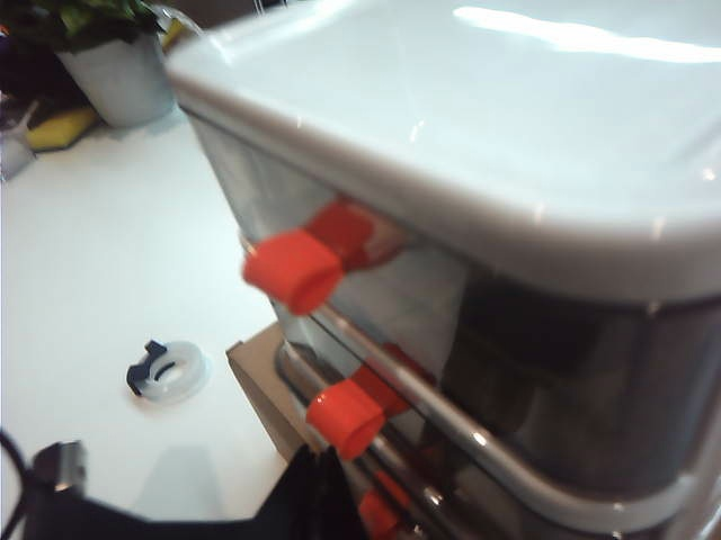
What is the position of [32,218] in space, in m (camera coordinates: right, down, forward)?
(-0.417, -0.062, 0.641)

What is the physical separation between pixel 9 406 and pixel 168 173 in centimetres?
36.3

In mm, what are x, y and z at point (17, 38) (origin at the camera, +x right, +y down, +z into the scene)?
(-546, -359, 797)

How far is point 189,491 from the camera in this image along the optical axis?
307 millimetres

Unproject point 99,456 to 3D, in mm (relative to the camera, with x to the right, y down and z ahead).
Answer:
(-176, 124, 340)

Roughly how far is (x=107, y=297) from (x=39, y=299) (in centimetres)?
7.7

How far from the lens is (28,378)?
1.351 feet

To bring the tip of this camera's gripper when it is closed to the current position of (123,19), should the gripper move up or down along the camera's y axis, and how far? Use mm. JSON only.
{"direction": "up", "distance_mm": 379}

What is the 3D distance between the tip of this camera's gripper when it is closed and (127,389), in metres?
0.34

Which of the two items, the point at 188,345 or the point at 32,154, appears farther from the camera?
the point at 32,154

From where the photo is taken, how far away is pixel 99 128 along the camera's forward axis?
864 millimetres

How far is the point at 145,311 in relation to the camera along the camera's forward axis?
45.2cm

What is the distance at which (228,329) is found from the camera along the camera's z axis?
0.41 metres

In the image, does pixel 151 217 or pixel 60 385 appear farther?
pixel 151 217

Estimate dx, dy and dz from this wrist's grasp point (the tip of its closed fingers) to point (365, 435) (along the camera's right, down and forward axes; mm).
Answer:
(9, 2, 24)

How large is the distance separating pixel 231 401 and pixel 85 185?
48.7 cm

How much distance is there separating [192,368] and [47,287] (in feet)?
0.78

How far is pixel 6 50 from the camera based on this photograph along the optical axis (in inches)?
33.17

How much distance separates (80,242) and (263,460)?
15.35 inches

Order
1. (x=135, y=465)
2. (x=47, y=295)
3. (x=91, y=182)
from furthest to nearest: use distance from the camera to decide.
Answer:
(x=91, y=182) → (x=47, y=295) → (x=135, y=465)

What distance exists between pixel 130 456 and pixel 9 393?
5.74 inches

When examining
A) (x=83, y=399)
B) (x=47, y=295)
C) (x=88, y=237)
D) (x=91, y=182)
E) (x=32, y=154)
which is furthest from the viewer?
(x=32, y=154)

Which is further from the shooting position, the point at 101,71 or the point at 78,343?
the point at 101,71

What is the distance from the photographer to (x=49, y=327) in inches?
18.09

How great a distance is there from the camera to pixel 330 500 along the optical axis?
0.08 metres

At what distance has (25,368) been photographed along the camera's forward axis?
422 millimetres
